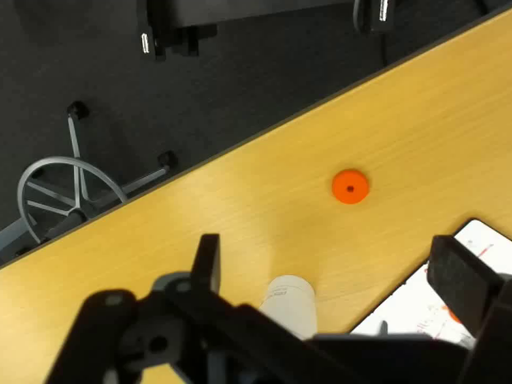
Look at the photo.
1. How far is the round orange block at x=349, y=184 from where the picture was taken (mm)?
407 millimeters
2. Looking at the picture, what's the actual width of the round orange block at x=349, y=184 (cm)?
3.7 centimeters
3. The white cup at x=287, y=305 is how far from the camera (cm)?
42.1 centimeters
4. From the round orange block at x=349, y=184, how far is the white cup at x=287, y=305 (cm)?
14.5 centimeters
